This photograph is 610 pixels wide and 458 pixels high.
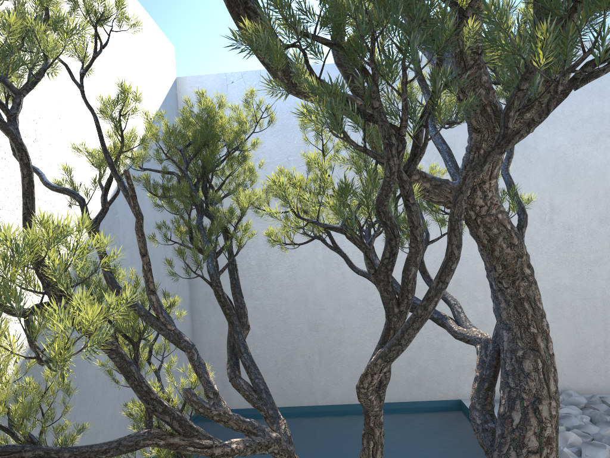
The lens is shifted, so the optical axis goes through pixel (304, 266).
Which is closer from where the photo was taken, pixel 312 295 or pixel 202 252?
pixel 202 252

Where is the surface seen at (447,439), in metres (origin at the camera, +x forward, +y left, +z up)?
(3.45, -0.93, -1.13)

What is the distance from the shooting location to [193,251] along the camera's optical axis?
1650 millimetres

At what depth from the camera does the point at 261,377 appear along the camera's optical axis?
5.04ft

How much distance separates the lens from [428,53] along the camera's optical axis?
1300 mm

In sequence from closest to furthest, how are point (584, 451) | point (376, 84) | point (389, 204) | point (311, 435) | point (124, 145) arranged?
1. point (376, 84)
2. point (389, 204)
3. point (124, 145)
4. point (584, 451)
5. point (311, 435)

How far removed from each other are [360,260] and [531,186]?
1.47 metres

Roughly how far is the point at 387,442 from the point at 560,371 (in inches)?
65.2

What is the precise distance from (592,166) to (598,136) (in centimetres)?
24

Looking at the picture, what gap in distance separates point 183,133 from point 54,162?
0.89 m

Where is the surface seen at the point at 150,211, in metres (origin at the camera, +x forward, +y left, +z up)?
(3.56, 1.04, 0.38)

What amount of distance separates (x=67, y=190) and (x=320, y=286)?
9.84 feet

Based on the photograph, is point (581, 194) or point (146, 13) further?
point (581, 194)

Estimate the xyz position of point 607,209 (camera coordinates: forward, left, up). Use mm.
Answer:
(4106, -2361, 453)

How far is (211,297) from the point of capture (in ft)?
14.2

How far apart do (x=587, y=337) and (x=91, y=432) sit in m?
3.62

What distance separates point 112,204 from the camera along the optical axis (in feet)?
9.73

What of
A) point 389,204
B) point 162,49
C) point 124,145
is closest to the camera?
point 389,204

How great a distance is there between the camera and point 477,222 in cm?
136

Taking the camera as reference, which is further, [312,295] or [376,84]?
[312,295]

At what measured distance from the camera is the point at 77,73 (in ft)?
8.69

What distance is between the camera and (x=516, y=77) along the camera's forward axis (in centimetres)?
78

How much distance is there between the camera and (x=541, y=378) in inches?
50.7
